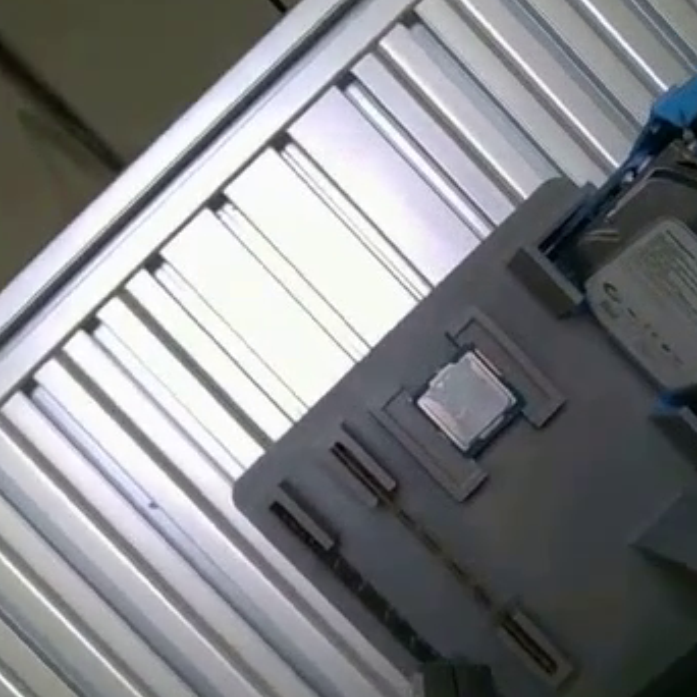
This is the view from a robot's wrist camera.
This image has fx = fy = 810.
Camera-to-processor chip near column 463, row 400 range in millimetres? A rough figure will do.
About 345 mm
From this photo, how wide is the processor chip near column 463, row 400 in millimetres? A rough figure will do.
About 35 mm
